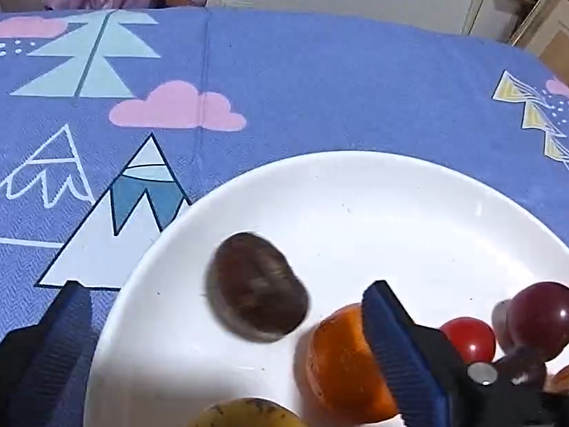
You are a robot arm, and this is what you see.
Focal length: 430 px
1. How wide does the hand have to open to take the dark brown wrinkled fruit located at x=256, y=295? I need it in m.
0.035 m.
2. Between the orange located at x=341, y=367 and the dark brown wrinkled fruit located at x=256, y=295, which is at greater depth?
The dark brown wrinkled fruit.
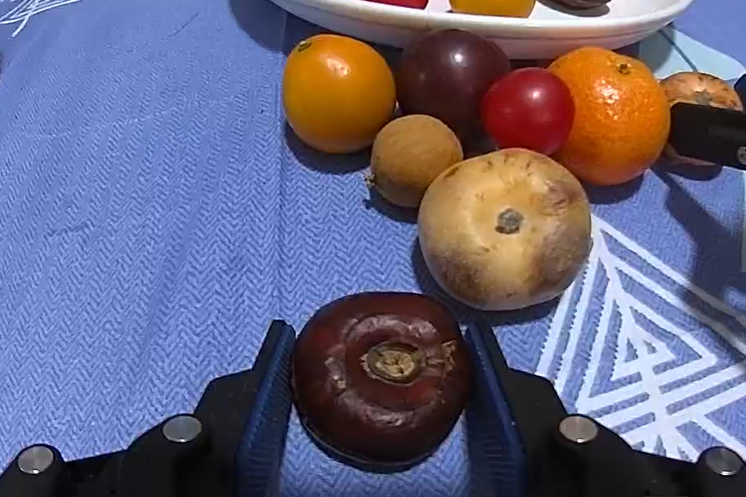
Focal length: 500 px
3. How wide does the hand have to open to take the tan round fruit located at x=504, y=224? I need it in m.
0.045 m.
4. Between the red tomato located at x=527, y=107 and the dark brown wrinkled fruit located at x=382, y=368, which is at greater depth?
The red tomato.
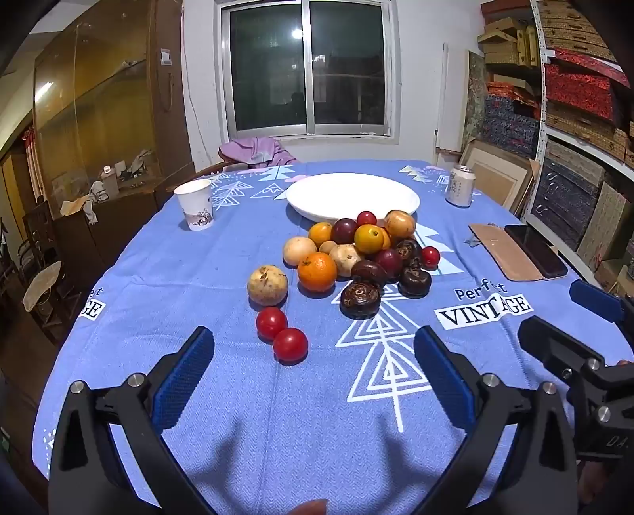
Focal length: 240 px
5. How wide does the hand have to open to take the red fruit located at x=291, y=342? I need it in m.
0.031 m.
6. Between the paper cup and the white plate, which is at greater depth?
The white plate.
